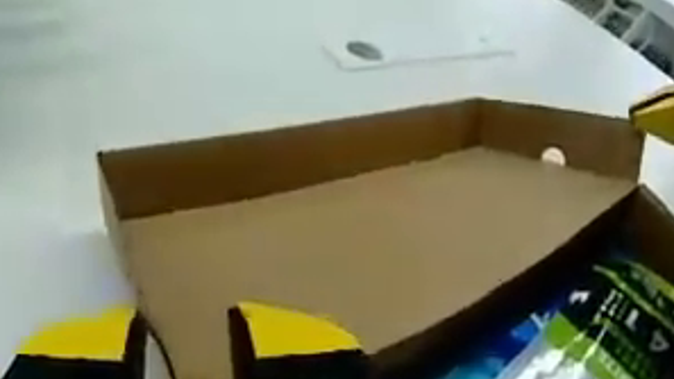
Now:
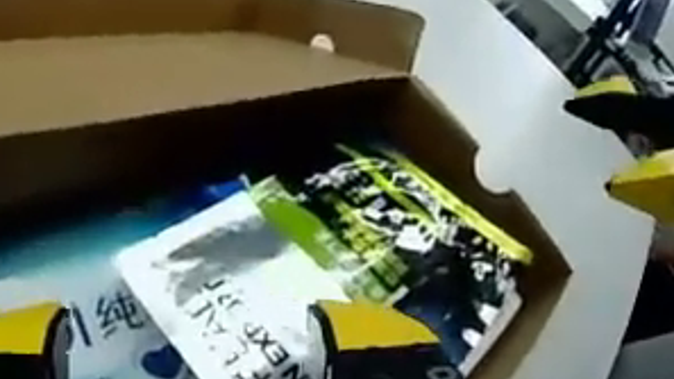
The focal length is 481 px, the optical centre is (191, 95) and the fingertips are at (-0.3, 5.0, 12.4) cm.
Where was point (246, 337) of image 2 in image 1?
out of view
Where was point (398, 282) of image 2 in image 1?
out of view
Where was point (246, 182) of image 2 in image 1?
[537, 321]
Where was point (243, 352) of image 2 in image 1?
out of view
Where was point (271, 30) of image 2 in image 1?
[495, 144]
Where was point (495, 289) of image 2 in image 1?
out of view
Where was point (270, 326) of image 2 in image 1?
out of view
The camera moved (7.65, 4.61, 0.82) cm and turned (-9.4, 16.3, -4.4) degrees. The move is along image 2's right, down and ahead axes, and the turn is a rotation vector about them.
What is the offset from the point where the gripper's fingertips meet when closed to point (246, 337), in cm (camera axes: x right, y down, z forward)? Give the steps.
Match in image 1: out of view, so can't triangulate
Estimated depth ~ 14.7 cm
Right of the camera ~ 1.8 cm
Down from the camera ~ 8.1 cm
From the fingertips = (right, down, depth) - fingertips = (1.8, 8.1, 14.7) - (-0.3, 5.0, 12.4) = (2.1, 3.1, 2.3) cm
Would closing now pinch that exact spot? no
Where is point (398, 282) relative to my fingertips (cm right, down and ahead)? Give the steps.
Match in image 1: out of view, so can't triangulate
Estimated depth ~ 17.3 cm
Right of the camera ~ 8.4 cm
Down from the camera ~ 7.6 cm
From the fingertips = (right, down, depth) - fingertips = (8.4, 7.6, 17.3) - (-0.3, 5.0, 12.4) = (8.7, 2.6, 4.9) cm
Would closing now pinch that exact spot? no
